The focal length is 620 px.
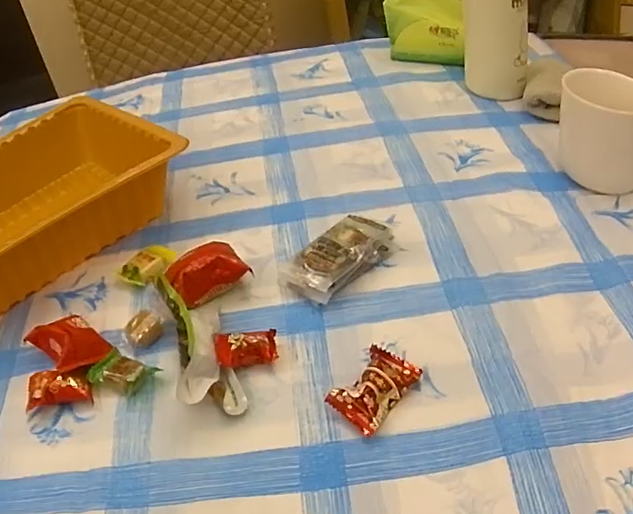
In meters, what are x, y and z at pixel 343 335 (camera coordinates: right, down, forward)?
(0.017, 0.049, 0.402)

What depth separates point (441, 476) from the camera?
0.317m

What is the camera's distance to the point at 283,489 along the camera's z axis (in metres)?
0.319

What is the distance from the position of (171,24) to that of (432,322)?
1.132 metres

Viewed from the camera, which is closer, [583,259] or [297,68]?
[583,259]

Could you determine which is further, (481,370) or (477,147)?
(477,147)

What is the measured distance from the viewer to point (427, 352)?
385 mm

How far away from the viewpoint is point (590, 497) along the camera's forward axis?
297 mm

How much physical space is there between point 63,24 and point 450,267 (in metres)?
1.403

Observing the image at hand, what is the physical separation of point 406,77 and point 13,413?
1.782 ft

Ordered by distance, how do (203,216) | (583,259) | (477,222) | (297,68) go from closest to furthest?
(583,259), (477,222), (203,216), (297,68)

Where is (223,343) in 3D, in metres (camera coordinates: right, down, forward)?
(-0.057, 0.053, 0.382)

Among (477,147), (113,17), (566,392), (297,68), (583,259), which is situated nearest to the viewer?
(566,392)

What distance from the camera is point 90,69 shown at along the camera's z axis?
132.9 centimetres

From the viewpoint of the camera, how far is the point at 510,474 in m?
0.313

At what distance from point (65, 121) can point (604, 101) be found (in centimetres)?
51.2

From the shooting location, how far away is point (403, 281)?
1.433 feet

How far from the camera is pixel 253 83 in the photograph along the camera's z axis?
0.733m

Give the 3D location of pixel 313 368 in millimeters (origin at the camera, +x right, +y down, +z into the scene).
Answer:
(-1, 68, 384)

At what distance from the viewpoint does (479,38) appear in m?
0.614

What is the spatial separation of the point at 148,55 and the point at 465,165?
3.308ft

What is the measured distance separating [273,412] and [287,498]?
0.058 m

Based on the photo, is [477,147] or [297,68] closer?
[477,147]
